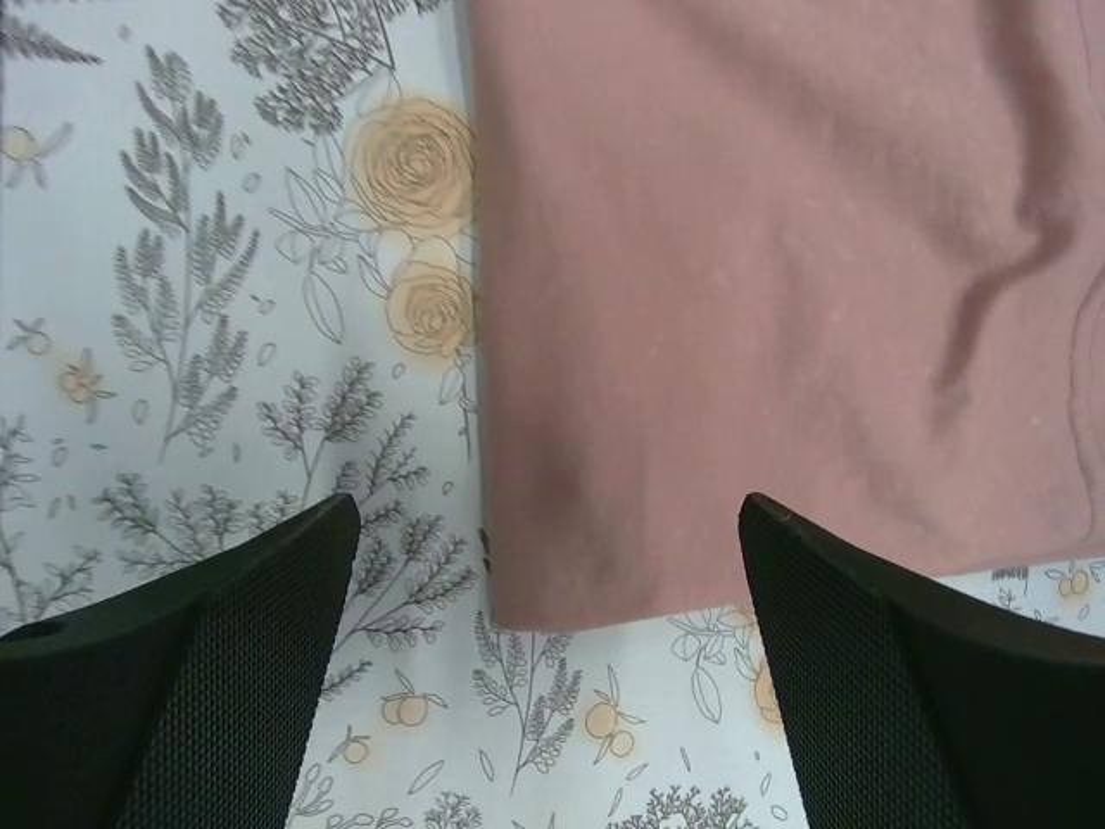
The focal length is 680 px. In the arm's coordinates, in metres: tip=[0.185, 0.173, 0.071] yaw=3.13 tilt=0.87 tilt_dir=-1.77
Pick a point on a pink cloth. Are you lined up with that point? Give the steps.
Pink cloth: pixel (791, 234)
Where the gripper would land if lowered vertically: (509, 482)
Offset right in the image ≈ 0.084 m
Offset up in the image ≈ 0.076 m
Image right, in the arm's axes = (cos(yaw), sin(yaw)) = (cos(3.13), sin(3.13)) = (-1.000, 0.012)
Image up, in the arm's axes = (-sin(yaw), cos(yaw)) = (-0.012, -1.000)
Move = offset right * image right + offset up * image up = 0.084 * (-1.000, 0.012) + 0.076 * (-0.012, -1.000) = (-0.085, -0.075) m
New position = tip + move = (0.185, 0.173) + (-0.085, -0.075) = (0.100, 0.098) m
Distance to move = sqrt((-0.085)^2 + (-0.075)^2) = 0.113 m
Lined up (within 0.02 m)? 0.113 >= 0.02, so no
